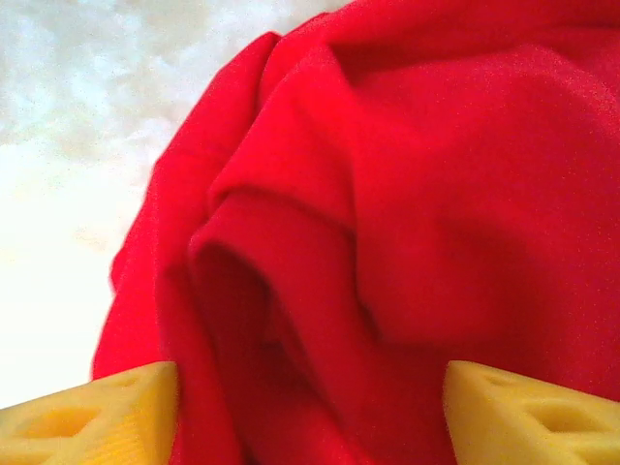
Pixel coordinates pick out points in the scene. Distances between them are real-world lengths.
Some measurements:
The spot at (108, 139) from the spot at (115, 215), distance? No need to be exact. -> 36 mm
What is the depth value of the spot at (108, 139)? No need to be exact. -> 179 mm
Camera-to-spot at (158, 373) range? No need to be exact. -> 82 mm
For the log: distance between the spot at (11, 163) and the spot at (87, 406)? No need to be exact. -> 167 mm
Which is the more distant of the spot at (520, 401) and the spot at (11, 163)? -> The spot at (11, 163)
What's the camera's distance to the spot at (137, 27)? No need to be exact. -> 182 mm
